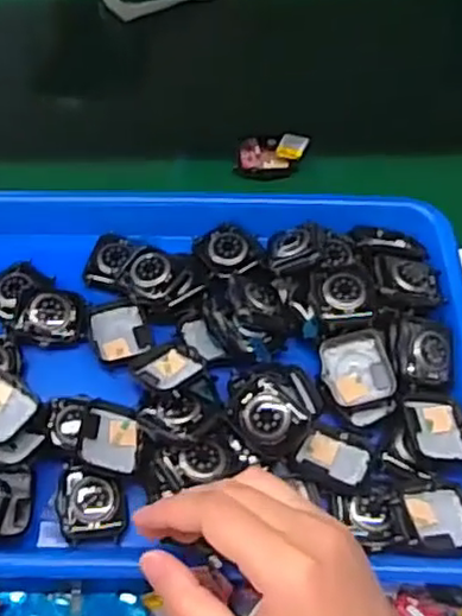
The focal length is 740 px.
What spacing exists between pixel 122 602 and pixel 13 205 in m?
0.267

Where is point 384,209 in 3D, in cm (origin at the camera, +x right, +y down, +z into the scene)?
(9.8, -6.4, 49.0)

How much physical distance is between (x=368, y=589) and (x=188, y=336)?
0.635 feet

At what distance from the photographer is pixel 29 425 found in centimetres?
39.6

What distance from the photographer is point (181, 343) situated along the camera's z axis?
0.443 meters

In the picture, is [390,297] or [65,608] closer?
[65,608]

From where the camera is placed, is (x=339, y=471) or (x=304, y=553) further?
(x=339, y=471)

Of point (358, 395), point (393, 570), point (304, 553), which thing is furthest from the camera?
point (358, 395)

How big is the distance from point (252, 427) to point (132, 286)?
11.7 cm

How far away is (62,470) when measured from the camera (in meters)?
0.408

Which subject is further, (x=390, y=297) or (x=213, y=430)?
(x=390, y=297)

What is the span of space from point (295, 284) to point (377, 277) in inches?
1.92

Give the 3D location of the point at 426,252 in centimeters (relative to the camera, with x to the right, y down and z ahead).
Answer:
(12.3, -3.5, 48.2)

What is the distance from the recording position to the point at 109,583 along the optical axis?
0.384m

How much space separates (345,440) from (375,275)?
0.335ft

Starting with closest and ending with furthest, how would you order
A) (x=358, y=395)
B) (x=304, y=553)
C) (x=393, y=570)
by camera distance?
(x=304, y=553), (x=393, y=570), (x=358, y=395)

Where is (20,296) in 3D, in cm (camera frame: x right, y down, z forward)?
(-13.2, -0.7, 45.0)

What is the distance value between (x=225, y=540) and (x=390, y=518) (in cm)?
13.3

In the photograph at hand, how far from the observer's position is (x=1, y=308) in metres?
0.451

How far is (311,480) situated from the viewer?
405 mm

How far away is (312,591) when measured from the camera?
277 mm

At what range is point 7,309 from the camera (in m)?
0.448

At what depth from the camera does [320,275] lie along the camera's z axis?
44.5cm
